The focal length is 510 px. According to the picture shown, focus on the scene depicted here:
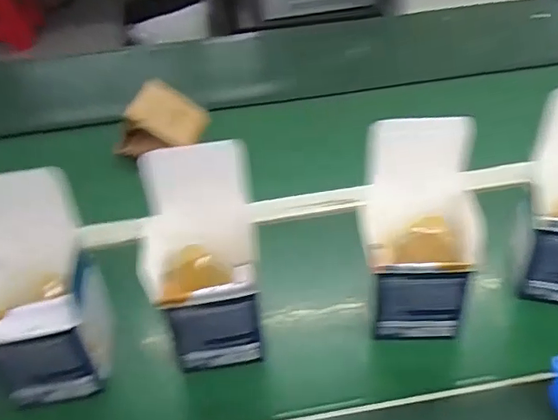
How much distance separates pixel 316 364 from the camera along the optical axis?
0.467m

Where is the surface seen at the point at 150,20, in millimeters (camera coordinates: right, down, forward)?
(-620, -913, 2483)

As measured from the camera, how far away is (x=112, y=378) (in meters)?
0.457

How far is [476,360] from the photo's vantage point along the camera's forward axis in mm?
509

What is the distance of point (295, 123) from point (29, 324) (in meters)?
0.600

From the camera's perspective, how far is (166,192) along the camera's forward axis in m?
0.439

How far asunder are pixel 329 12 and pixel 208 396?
217.0cm

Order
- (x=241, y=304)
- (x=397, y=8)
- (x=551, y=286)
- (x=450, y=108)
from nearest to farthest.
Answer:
(x=241, y=304) → (x=551, y=286) → (x=450, y=108) → (x=397, y=8)

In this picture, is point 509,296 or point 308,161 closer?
point 509,296

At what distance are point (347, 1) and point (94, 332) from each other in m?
2.168

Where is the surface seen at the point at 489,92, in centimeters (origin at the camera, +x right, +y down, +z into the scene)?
(36.9, -20.5, 89.9)

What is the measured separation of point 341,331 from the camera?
478 millimetres

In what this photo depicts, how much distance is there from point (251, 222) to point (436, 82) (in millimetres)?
592

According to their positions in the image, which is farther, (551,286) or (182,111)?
(182,111)

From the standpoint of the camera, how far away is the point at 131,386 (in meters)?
0.457

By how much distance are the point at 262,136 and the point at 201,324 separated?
0.532 m

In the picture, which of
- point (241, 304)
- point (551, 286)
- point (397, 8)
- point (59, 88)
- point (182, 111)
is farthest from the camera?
point (397, 8)

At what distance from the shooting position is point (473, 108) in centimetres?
91.3

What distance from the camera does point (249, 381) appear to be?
468mm

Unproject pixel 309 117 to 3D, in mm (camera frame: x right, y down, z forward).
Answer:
(55, -166, 928)

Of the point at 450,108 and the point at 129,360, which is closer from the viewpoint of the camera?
the point at 129,360

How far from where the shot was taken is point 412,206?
1.522 ft

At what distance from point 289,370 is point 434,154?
0.764 feet
